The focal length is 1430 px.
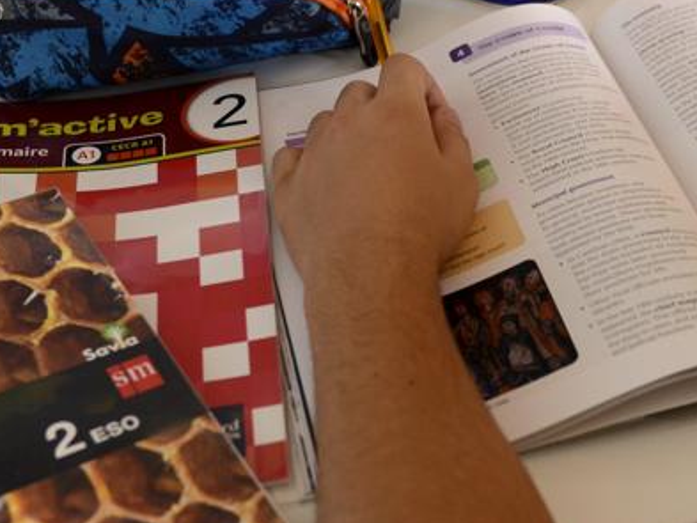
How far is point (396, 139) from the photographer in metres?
0.84

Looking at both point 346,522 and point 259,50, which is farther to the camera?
point 259,50

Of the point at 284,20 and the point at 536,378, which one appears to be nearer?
the point at 536,378

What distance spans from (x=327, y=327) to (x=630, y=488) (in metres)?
0.18

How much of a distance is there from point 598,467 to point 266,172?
0.29 meters

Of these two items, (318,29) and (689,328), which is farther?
(318,29)

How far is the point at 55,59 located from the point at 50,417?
12.6 inches

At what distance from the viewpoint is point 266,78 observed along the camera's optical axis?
0.99 metres

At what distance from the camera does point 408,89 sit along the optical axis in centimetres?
88

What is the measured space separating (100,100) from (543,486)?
1.39 feet

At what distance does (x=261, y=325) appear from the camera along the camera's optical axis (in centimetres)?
79

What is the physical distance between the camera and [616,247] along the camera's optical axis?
80 cm

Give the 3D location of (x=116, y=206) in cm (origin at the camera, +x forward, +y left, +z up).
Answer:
(87, 14, 3)

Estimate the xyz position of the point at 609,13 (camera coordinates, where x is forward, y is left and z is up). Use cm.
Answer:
(100, -18, 17)

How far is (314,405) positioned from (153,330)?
10 centimetres

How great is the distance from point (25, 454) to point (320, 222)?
213 mm

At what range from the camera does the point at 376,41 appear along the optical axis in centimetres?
98

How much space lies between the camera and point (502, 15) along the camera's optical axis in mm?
979

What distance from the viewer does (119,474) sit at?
69 centimetres

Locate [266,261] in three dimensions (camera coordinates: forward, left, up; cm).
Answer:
(83, 5, 0)

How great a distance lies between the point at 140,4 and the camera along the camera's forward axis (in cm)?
93
